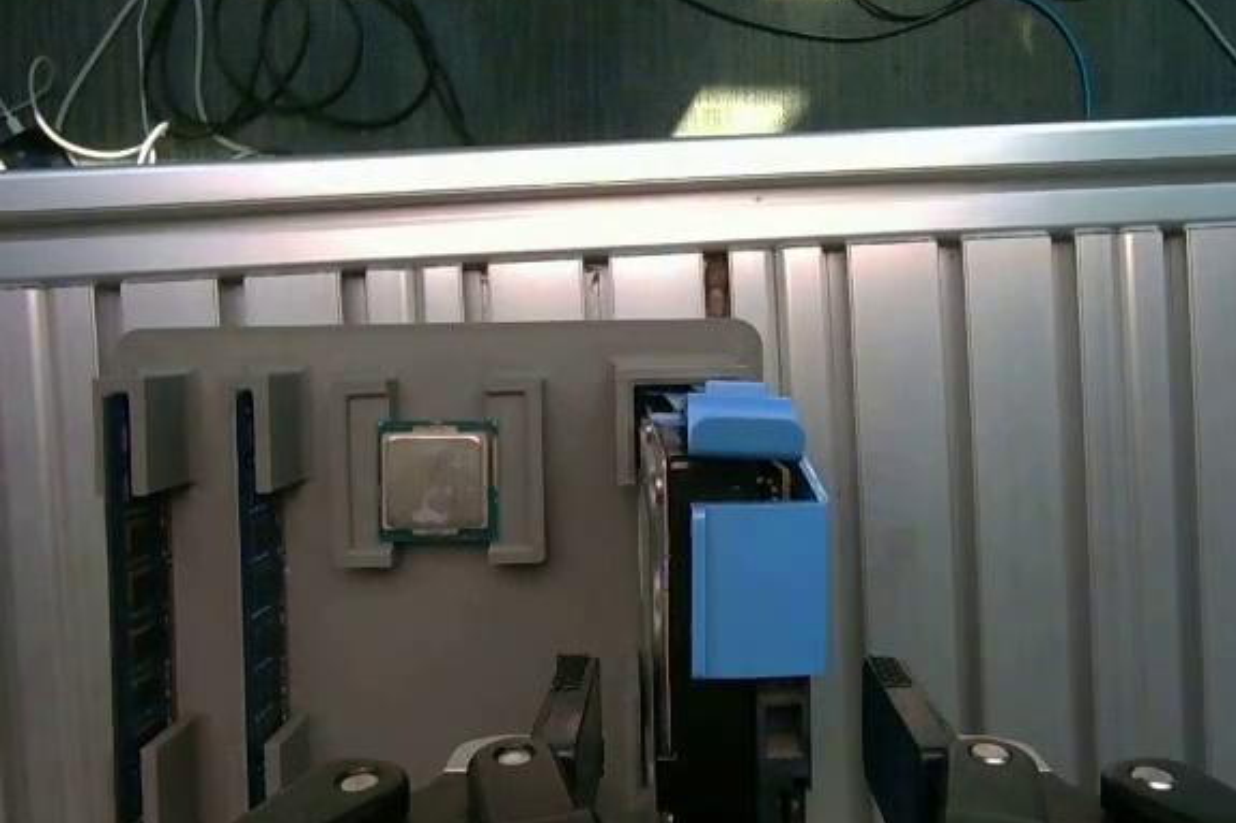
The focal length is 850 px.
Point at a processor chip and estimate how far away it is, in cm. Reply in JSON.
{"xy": [437, 467], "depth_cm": 26.1}
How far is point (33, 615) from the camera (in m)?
0.28
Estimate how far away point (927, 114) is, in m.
1.15
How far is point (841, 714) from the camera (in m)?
0.29
